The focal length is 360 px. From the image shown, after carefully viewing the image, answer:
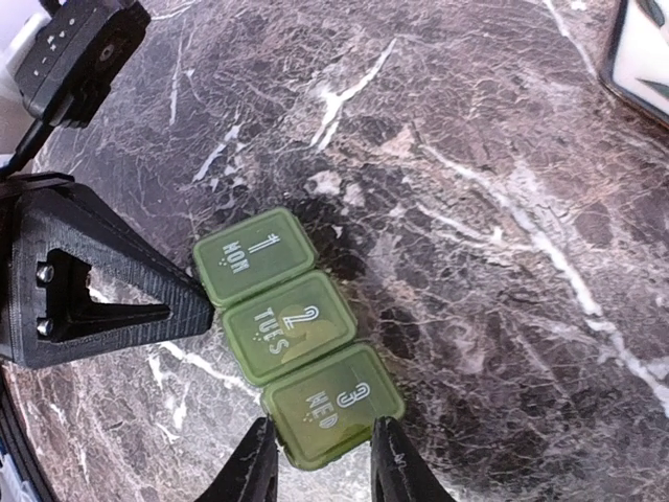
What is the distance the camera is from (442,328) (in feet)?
0.399

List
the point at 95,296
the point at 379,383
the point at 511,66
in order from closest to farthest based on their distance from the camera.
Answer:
the point at 379,383
the point at 511,66
the point at 95,296

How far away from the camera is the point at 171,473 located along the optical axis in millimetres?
156

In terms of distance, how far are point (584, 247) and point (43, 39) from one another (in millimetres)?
200

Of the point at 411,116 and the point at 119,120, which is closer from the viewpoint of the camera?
the point at 411,116

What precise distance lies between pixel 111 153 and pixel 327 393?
9.48 inches

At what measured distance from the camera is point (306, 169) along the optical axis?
0.158 m

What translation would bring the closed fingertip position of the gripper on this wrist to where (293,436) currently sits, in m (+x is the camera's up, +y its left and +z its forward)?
(-0.001, 0.009, 0.000)

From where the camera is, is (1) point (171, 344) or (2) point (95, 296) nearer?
(1) point (171, 344)

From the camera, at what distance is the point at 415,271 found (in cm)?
13.0

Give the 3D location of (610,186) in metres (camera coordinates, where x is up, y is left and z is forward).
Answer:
(0.025, -0.108, 0.104)

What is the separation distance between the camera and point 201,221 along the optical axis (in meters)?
0.177

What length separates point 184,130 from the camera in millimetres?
200

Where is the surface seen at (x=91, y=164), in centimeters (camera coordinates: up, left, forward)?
(7.1, 19.0, 24.4)

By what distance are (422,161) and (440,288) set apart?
0.051m

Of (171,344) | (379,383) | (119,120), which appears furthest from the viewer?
(119,120)

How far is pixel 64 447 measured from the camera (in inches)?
7.88

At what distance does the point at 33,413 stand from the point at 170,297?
269 mm

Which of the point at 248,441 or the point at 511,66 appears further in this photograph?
the point at 511,66

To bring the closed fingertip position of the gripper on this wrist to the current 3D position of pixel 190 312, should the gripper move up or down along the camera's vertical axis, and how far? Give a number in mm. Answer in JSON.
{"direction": "up", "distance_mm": 30}

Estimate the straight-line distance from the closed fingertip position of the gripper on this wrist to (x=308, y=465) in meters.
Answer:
0.012

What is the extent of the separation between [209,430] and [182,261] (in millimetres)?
86

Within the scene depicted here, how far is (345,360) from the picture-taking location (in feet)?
0.346

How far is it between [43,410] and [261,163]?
0.281 m

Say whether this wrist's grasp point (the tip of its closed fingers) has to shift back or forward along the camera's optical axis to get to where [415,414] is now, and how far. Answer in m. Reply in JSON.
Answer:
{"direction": "forward", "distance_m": 0.025}

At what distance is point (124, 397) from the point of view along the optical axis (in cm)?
17.8

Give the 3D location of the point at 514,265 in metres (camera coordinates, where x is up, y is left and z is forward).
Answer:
(-0.005, -0.068, 0.116)
